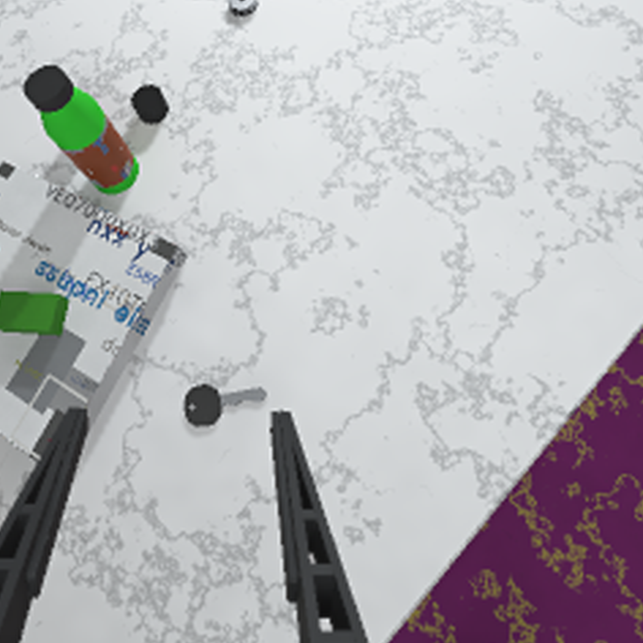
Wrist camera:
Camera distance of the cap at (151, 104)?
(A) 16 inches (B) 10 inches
A
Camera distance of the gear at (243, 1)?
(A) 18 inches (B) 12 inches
A
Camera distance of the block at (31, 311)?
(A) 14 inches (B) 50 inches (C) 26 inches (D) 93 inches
A
